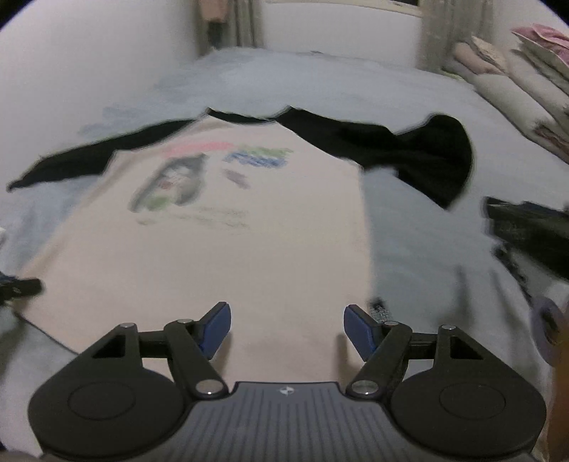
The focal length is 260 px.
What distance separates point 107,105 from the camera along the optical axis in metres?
1.16

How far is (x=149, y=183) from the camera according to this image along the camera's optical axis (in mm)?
320

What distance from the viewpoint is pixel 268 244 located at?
241 millimetres

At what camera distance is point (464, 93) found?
2.679 feet

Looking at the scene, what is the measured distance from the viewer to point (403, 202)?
288 mm

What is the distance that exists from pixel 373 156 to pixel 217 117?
28.3 cm

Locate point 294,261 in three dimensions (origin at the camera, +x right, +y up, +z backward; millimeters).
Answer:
(8, -12, -227)

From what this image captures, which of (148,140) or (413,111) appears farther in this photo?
(413,111)

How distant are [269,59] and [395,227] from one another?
1.09m

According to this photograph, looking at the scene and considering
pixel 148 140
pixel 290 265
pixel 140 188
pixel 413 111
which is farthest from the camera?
pixel 413 111

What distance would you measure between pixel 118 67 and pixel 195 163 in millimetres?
1576

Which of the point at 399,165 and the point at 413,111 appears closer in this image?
the point at 399,165

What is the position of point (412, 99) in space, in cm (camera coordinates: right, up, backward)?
(36.0, 41.9, -60.9)

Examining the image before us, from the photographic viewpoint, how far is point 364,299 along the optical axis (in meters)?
0.20

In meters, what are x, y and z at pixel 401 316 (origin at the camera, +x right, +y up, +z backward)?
(0.092, -0.055, -0.192)

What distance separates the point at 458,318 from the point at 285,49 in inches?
104.78

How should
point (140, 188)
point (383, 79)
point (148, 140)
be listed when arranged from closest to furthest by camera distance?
point (140, 188)
point (148, 140)
point (383, 79)

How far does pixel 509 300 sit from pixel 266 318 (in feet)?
0.78

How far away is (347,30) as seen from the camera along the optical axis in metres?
1.78

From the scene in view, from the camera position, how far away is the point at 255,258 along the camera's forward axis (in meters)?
0.23

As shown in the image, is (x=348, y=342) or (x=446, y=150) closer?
(x=348, y=342)

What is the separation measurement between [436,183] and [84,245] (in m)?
0.45

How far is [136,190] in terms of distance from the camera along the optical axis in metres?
0.31
